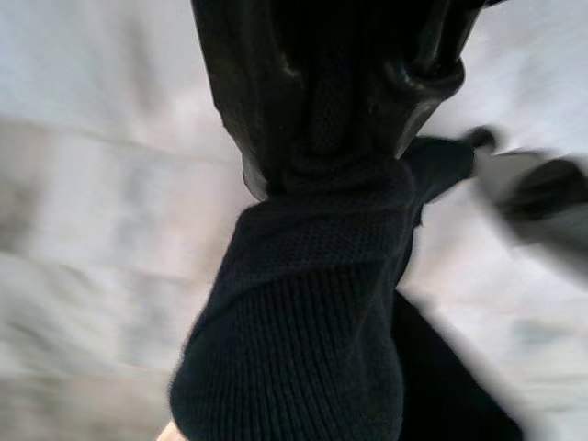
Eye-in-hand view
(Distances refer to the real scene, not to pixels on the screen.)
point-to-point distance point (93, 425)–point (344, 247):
45 in.
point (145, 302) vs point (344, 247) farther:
Point (145, 302).
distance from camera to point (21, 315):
33 in.
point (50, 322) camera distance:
33 in.
